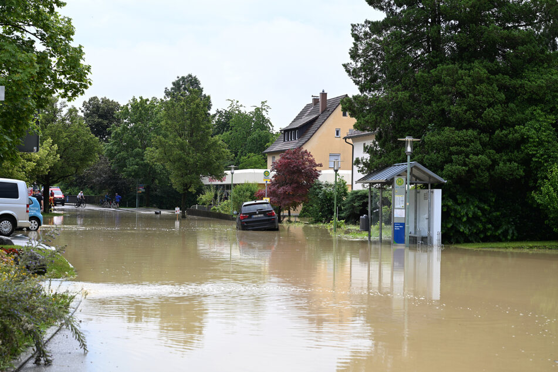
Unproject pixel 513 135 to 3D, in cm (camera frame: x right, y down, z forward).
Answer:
(910, -197, 2411)

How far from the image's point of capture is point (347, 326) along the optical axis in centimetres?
839

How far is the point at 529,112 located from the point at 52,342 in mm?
21971

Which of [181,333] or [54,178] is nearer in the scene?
[181,333]

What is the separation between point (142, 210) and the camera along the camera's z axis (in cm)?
6488

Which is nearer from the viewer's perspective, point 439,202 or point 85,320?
point 85,320

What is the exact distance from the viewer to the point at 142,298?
10469mm

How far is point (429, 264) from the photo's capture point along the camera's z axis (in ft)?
56.2

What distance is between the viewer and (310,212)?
4331 centimetres

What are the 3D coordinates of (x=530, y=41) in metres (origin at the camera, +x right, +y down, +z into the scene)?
(10.15, -5.82, 25.11)

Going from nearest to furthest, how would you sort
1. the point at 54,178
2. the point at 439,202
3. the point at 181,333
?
the point at 181,333 → the point at 439,202 → the point at 54,178

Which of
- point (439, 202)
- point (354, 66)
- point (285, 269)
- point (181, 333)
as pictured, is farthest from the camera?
point (354, 66)

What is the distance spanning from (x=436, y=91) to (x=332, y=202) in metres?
16.7

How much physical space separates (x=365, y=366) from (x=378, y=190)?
97.9 ft

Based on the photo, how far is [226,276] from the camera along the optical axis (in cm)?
1369

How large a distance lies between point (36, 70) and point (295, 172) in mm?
28594

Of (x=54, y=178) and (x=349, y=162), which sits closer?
(x=54, y=178)

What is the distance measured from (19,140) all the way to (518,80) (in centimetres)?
1875

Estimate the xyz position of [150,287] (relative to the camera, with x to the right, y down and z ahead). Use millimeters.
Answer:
(-2433, 1916, 11766)

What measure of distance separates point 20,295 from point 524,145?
22.2m

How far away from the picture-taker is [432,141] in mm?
24719

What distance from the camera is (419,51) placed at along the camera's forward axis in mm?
27375

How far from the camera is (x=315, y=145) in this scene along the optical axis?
59.8 meters
